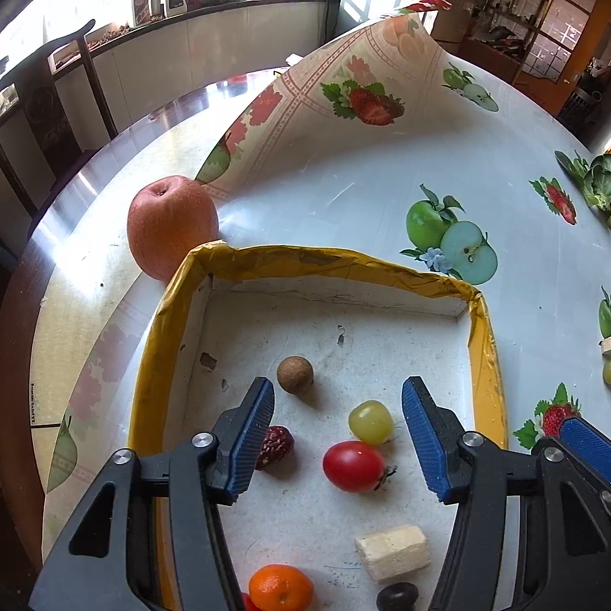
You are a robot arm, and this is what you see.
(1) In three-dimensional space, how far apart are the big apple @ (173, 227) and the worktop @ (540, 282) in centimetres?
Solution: 31.0 centimetres.
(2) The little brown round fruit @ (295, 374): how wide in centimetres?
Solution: 2.2 centimetres.
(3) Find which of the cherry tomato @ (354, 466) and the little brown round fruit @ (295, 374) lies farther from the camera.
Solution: The little brown round fruit.
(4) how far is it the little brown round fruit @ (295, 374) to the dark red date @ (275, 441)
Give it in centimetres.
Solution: 3.8 centimetres.
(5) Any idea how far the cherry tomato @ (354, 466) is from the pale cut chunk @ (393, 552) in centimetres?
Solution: 5.5 centimetres.
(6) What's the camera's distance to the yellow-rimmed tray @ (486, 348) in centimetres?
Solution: 16.5 centimetres.
